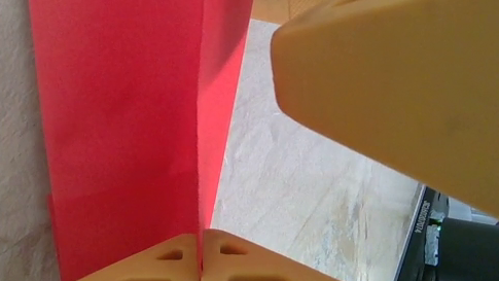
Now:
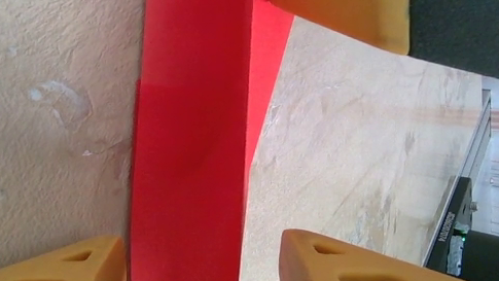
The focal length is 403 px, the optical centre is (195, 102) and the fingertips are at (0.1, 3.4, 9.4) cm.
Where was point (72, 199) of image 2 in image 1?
out of view
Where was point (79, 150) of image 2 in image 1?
out of view
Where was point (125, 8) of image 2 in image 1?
[16, 91]
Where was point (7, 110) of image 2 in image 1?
out of view
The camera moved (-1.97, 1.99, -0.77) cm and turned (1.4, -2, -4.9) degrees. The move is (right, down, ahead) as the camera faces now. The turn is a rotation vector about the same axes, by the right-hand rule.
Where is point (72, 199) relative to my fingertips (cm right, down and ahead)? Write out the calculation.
In image 1: out of view, so can't triangulate
Depth by eye ≈ 9.2 cm
Right of the camera = (x − centre x) × depth ÷ focal length = (72 − 195) × 9.2 ÷ 403 = -2.8 cm
Down from the camera = (y − centre y) × depth ÷ focal length = (199 − 102) × 9.2 ÷ 403 = 2.2 cm
Offset = (right, down, depth) − fingertips = (-2.8, 2.2, 9.2) − (0.1, 3.4, 9.4) = (-2.9, -1.2, -0.2) cm
Between the fingers? maybe
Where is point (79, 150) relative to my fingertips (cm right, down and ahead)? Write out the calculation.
In image 1: out of view, so can't triangulate
Depth by eye ≈ 9.2 cm
Right of the camera = (x − centre x) × depth ÷ focal length = (79 − 195) × 9.2 ÷ 403 = -2.6 cm
Down from the camera = (y − centre y) × depth ÷ focal length = (150 − 102) × 9.2 ÷ 403 = 1.1 cm
Offset = (right, down, depth) − fingertips = (-2.6, 1.1, 9.2) − (0.1, 3.4, 9.4) = (-2.7, -2.3, -0.2) cm
Between the fingers? no
